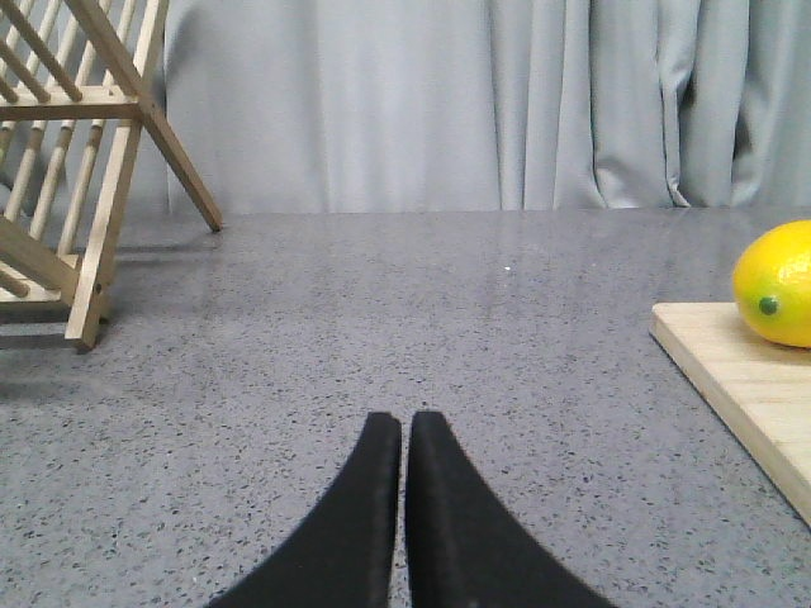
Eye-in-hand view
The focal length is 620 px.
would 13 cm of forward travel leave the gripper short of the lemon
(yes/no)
Yes
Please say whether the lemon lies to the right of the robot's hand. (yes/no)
Yes
